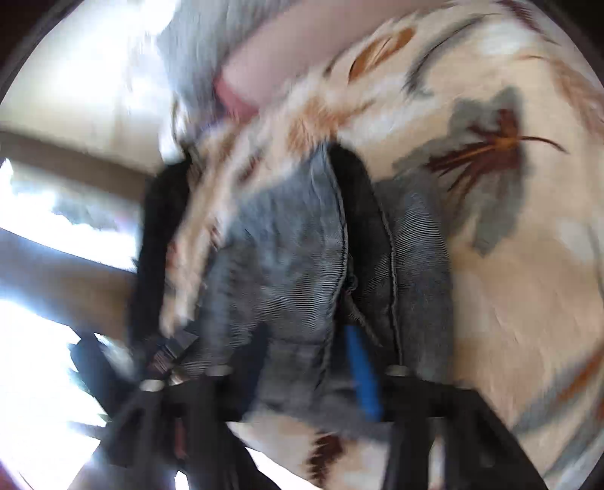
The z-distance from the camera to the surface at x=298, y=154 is 29.8 cm.
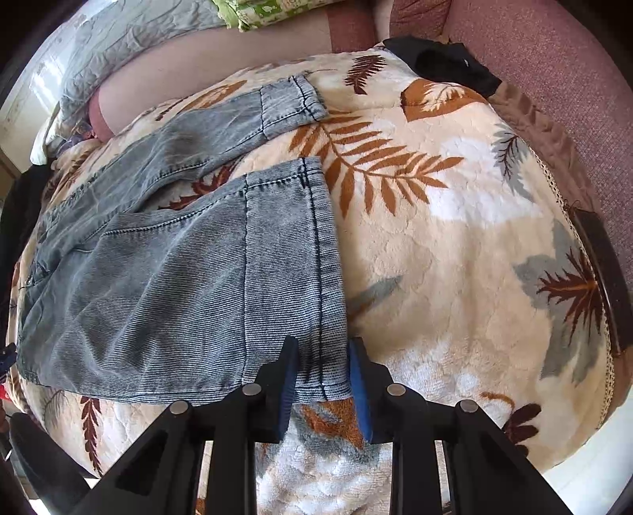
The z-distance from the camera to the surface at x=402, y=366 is 12.1 cm.
